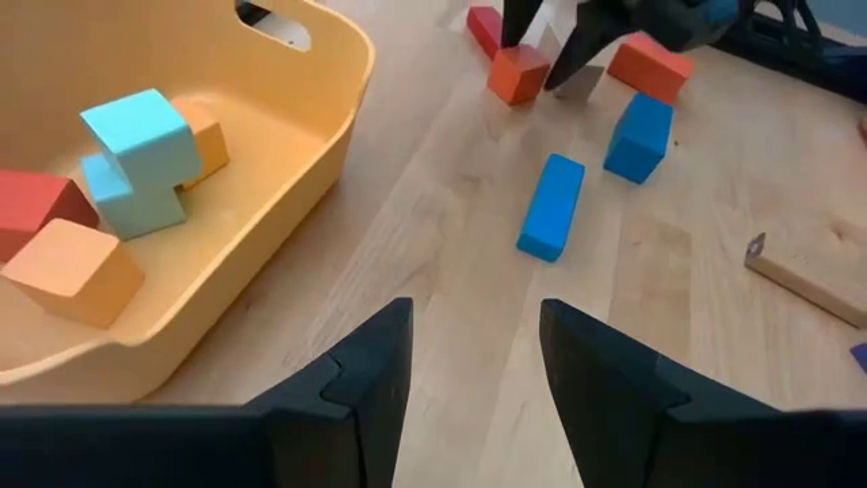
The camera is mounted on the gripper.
[request] If this image were displayed normally, would the part of the orange tray @ (91, 49) show up on the left or right half?
(A) left
(B) right
[reply] (A)
[request] Of the orange brick @ (654, 69) and the light blue cube @ (140, 129), is the light blue cube @ (140, 129) the one that isn't nearer the camera?
(A) yes
(B) no
[reply] (B)
[request] If the orange brick @ (654, 69) and the light blue cube @ (140, 129) traded places, would the light blue cube @ (140, 129) end up to the left or right of the orange brick @ (654, 69)?
(A) left
(B) right
[reply] (B)
[request] Between saying the orange brick @ (654, 69) is on the photo's right and saying it is on the photo's left, which is the mistake, the first or the second?
(A) the first
(B) the second
[reply] (B)
[request] Would a depth camera at this viewpoint give the orange brick @ (654, 69) a greater depth reading than the light blue cube @ (140, 129)?
(A) yes
(B) no
[reply] (A)
[request] Should the gripper head left in the camera's view if it wants to get sideways closer to the light blue cube @ (140, 129)?
(A) no
(B) yes
[reply] (B)
